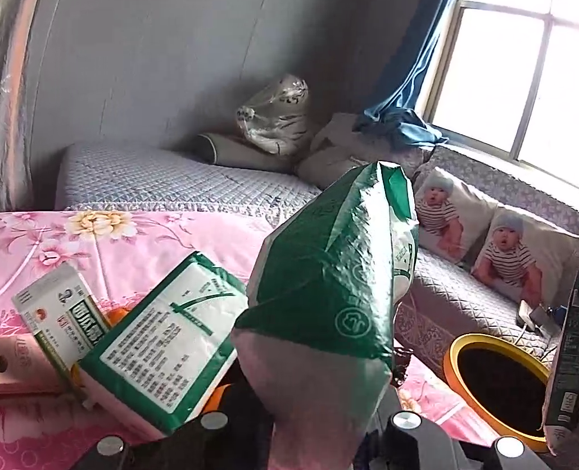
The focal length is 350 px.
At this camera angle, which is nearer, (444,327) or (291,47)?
(444,327)

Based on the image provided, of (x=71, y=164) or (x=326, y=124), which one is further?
(x=326, y=124)

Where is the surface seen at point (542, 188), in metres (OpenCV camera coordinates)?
(1.179, -0.248, 1.304)

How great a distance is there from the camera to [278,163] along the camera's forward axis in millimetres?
2061

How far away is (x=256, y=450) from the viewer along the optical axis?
7.0 cm

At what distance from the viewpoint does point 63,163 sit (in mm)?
1254

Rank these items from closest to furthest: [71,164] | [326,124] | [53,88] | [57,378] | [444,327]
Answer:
[57,378] → [444,327] → [71,164] → [53,88] → [326,124]

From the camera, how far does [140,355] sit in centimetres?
21.6

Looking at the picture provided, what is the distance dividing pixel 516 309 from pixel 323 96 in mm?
1986

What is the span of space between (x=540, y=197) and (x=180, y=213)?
1.517 meters

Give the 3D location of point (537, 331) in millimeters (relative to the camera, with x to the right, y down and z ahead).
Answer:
(789, 293, 864)

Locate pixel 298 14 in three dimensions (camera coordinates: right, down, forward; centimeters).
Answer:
(3.4, -149.0, 198.8)

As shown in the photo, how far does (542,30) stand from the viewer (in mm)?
1464

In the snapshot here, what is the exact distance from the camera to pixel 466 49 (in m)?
1.917

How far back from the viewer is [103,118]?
160.4 centimetres

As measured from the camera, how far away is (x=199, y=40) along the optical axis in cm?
172.3

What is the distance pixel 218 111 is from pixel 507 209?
168.7cm

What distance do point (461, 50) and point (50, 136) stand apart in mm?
2589

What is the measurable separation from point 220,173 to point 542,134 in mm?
1859

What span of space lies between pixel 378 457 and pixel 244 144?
1.988m

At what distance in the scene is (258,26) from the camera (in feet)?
6.190

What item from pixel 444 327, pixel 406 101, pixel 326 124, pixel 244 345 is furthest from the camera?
pixel 326 124

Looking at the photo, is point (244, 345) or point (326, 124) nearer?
point (244, 345)
